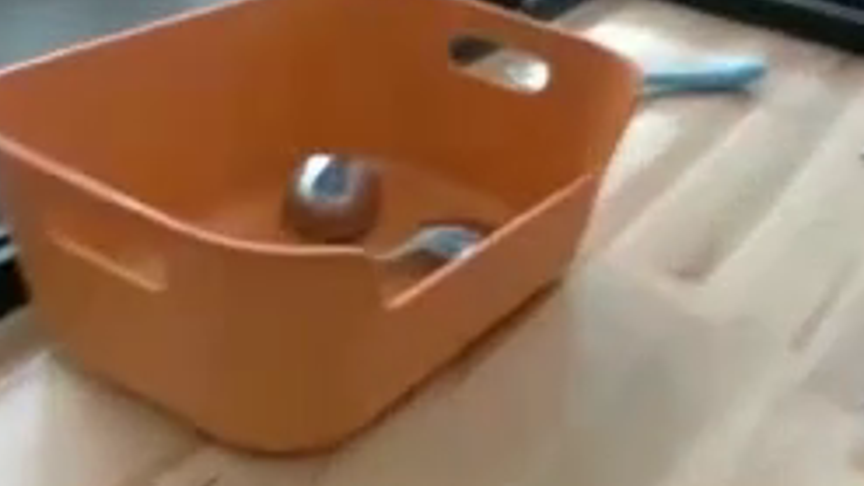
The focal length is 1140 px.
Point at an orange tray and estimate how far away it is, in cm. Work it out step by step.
Pixel: (148, 134)
Endpoints: (34, 295), (625, 123)
Size in the image = sqrt((625 - 34)^2 + (295 - 123)^2) = 616 px
True size ≈ 20.6 cm
Distance from the camera = focal length * true size / size in the image = 1140 * 20.6 / 616 = 38.1 cm
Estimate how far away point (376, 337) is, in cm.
32.0
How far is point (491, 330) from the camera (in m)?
0.400
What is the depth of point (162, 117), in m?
0.399
